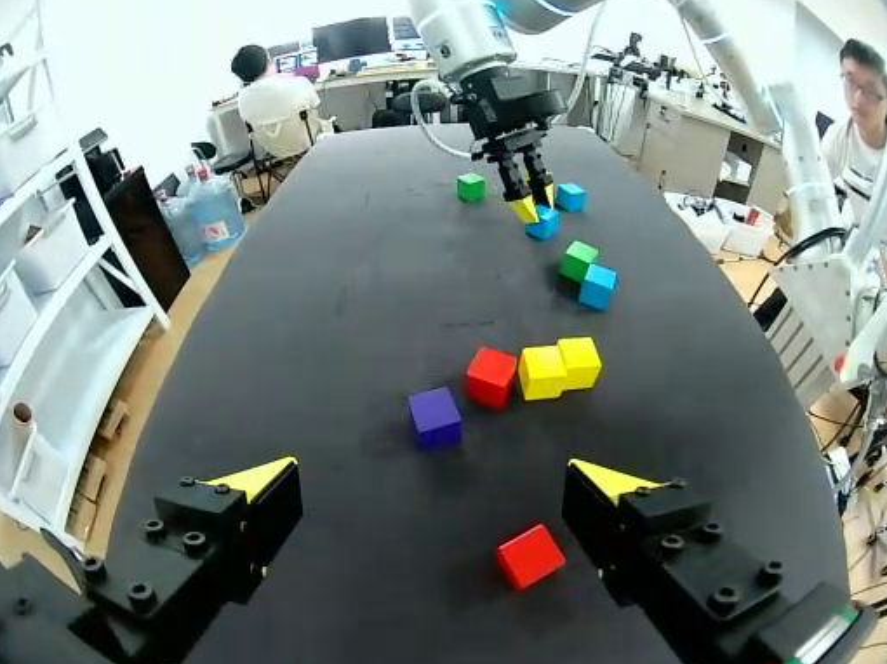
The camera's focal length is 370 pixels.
Judging sizes from this photo as if everything were the same distance away, would you underestimate or overestimate the size of the red cube at (489, 379) relative to the end blue cube at (546, 226)? overestimate
If a lamp at the camera lit two equally pale objects, which would get less light, the end blue cube at (546, 226) or the red cube at (489, 379)? the end blue cube
Viewed upside down, would the end blue cube at (546, 226) look higher in the photo than the red cube at (489, 379)? no
